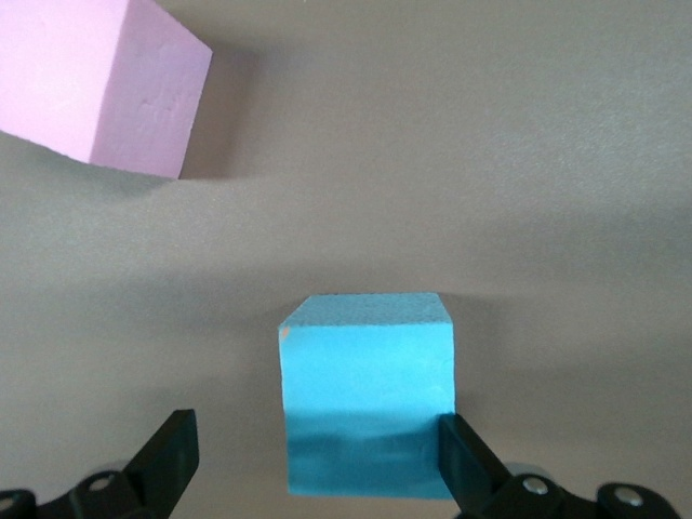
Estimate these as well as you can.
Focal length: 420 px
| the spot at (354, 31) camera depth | 18.8cm |
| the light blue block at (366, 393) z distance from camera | 14.0cm |
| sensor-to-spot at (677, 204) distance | 17.4cm |
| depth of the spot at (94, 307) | 21.9cm |
